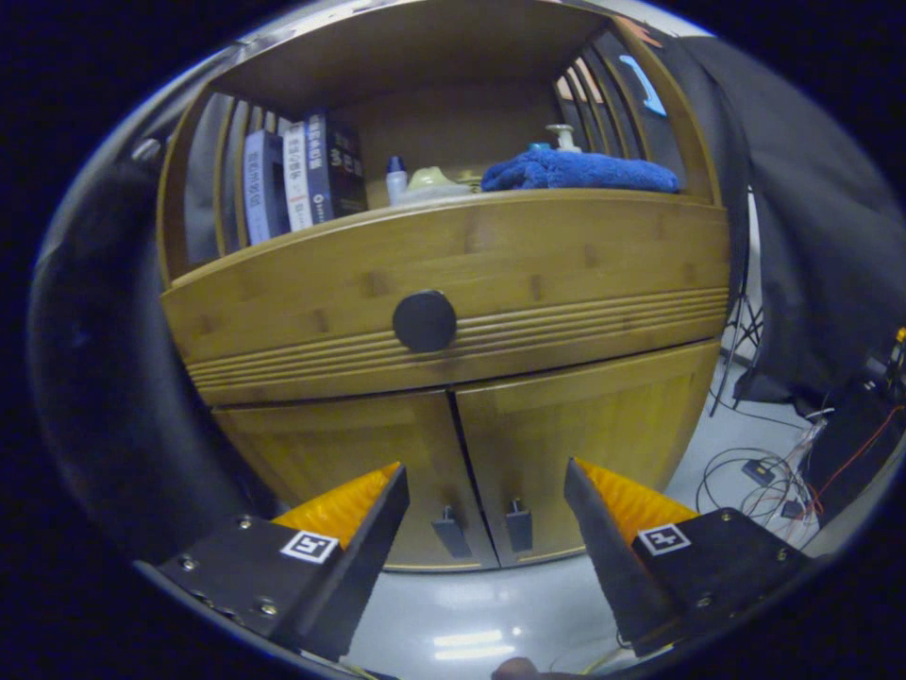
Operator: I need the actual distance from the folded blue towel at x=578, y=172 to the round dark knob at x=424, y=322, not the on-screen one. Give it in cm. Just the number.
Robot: 19.5
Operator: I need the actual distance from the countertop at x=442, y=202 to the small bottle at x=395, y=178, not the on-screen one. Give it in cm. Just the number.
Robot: 29.0
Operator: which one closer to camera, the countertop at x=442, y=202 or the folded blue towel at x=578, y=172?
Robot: countertop
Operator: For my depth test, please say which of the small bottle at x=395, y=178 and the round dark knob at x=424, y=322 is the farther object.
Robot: small bottle
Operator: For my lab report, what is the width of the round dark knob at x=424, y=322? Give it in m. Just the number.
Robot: 0.041
